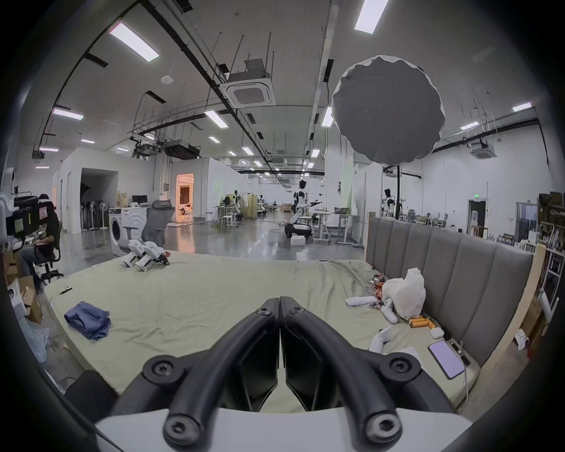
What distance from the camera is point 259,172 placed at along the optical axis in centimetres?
715.2

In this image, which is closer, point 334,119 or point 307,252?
point 334,119

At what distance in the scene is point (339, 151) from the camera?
18.961 feet

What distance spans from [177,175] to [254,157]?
147.90 inches

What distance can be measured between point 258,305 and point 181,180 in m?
7.94

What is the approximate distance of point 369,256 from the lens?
1.12 meters

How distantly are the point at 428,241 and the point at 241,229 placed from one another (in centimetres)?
534.4

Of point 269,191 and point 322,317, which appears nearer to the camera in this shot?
point 322,317

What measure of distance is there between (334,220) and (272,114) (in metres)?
5.17

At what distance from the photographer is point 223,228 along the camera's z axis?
5.64 meters

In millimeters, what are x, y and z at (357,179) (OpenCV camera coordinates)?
(1886, -1188, 3857)

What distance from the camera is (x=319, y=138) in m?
6.56

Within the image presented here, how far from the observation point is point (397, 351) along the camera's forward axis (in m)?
0.33

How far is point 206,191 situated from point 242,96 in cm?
463.3

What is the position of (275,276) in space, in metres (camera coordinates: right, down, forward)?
(-0.041, 0.294, 0.949)

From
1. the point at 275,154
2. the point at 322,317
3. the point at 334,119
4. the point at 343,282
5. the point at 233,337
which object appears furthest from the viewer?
the point at 275,154

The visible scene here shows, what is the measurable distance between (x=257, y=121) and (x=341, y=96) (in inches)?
278.20

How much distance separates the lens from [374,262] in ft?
3.39

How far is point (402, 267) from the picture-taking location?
2.337 feet

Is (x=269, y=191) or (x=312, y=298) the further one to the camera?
(x=269, y=191)

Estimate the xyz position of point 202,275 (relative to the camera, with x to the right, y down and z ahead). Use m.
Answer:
(-0.474, 0.289, 0.885)

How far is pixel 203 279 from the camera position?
833 mm

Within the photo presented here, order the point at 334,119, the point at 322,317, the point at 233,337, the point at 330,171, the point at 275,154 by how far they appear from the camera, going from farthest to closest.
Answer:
the point at 275,154 → the point at 330,171 → the point at 334,119 → the point at 322,317 → the point at 233,337
